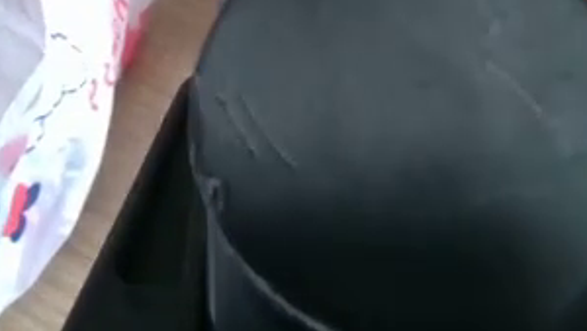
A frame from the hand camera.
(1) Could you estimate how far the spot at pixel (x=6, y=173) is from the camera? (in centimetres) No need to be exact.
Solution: About 36 cm.
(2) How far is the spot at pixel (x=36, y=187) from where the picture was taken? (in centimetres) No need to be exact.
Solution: About 31 cm from the camera.
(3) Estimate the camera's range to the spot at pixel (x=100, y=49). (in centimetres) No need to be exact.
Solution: That's 30 cm.
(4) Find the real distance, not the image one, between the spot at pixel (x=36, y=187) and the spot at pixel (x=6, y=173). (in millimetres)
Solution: Close to 60 mm.
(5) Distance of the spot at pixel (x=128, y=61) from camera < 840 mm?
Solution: Yes.
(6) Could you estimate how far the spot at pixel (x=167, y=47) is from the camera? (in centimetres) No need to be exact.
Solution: Estimated at 38 cm.
